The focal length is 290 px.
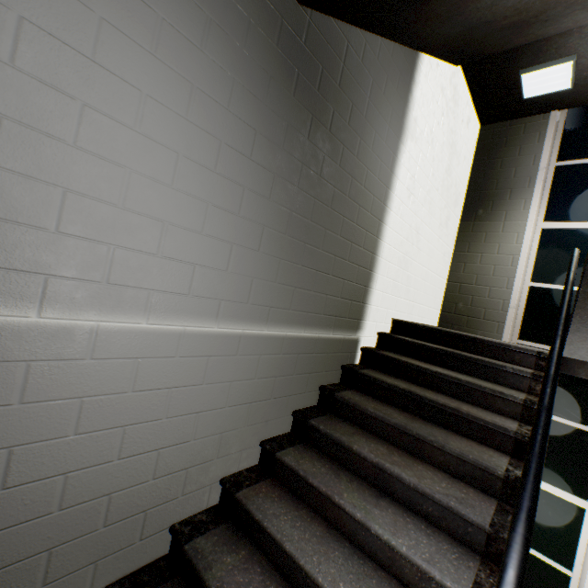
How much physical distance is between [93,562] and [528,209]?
5.76 meters

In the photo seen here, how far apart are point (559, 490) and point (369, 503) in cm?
383

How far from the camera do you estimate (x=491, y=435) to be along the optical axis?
2.00m

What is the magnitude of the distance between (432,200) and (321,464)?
3.40 metres

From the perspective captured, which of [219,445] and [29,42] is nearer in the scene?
[29,42]

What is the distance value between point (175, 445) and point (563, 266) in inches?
203

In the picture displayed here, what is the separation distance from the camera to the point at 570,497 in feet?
12.1

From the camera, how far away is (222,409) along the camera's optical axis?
6.02ft

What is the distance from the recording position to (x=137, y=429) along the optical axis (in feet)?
4.79

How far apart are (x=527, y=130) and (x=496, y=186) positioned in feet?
2.88

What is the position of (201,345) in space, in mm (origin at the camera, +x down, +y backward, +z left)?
(292, -1653, 519)

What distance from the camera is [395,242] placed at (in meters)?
3.23

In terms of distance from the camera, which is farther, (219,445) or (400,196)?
(400,196)

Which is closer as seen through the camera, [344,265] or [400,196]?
[344,265]

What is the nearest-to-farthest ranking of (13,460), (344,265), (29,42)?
1. (29,42)
2. (13,460)
3. (344,265)

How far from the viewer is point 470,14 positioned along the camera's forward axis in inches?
89.5

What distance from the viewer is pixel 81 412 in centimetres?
127

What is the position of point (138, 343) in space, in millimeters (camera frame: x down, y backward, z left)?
(234, -1397, 740)

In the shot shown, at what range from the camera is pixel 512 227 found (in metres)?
4.34

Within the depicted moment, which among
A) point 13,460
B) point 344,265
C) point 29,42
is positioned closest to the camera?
point 29,42

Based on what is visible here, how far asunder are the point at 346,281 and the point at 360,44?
6.05 ft

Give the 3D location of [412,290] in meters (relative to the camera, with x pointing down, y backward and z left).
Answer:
(-0.04, -3.83, -1.55)

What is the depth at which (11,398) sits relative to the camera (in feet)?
3.59
